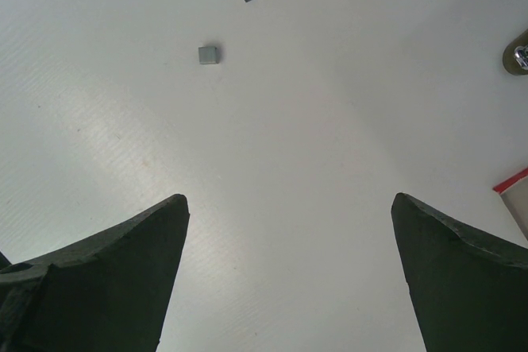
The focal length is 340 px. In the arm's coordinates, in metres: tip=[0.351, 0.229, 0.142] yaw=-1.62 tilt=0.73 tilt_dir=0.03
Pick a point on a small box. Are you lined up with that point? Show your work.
Small box: at (210, 50)
Spot straight below the gripper: (300, 155)
Error right in the picture: about -0.070 m
Error up in the picture: about 0.083 m
Picture right, in the arm's axes = (cos(yaw), sin(yaw)) = (cos(-1.62), sin(-1.62)) = (-0.049, -0.999)
Picture up, in the arm's axes = (-sin(yaw), cos(yaw)) = (0.999, -0.049)
Move = error right * picture right + error up * picture up = -0.070 * (-0.049, -0.999) + 0.083 * (0.999, -0.049) = (0.086, 0.066) m
Goal = tip + move = (0.351, 0.229) + (0.086, 0.066) = (0.437, 0.295) m
Distance to move = sqrt(0.086^2 + 0.066^2) = 0.108 m
Lined up (within 0.02 m)? 0.108 >= 0.02, so no
